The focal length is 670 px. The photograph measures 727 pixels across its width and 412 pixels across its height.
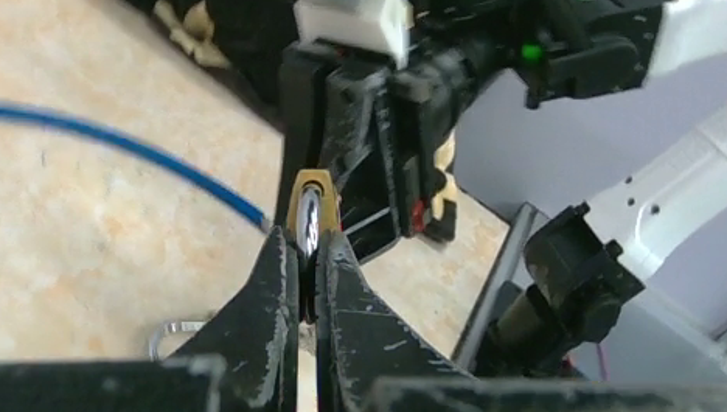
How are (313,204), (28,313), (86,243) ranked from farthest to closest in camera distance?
(86,243)
(28,313)
(313,204)

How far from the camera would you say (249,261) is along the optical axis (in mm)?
559

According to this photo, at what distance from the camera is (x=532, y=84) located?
0.383 meters

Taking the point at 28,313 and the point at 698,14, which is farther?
the point at 28,313

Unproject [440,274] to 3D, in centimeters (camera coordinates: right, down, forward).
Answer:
(7.6, 6.8, 69.2)

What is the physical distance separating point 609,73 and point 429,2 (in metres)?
0.111

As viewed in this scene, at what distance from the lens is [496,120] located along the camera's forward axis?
2.932 ft

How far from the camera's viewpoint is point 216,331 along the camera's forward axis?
89mm

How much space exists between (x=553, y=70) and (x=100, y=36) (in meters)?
0.522

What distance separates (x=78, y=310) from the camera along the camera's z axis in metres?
0.438

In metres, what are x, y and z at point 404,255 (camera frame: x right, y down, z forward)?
(0.039, 0.049, 0.685)

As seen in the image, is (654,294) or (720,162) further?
(654,294)

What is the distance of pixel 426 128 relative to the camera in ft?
1.046

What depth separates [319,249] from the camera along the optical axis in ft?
0.419

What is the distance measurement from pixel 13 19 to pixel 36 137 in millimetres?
188

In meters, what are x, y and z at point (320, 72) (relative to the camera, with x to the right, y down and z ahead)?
(-0.020, -0.062, 0.308)

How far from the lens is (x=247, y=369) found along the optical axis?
0.076m

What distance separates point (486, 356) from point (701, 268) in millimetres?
398

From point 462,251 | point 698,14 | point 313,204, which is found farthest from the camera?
point 462,251

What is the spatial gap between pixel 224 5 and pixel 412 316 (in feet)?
1.248

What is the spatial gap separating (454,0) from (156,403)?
329 mm

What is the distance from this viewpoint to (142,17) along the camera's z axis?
2.541 feet

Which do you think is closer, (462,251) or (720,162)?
(720,162)
